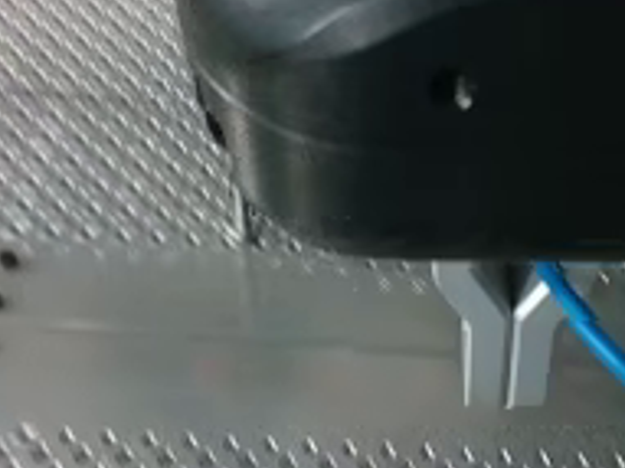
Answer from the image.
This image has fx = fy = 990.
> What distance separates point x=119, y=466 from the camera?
0.495 m
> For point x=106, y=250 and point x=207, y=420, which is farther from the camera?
point x=106, y=250
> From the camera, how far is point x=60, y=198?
0.625 m
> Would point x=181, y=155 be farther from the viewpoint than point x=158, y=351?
yes
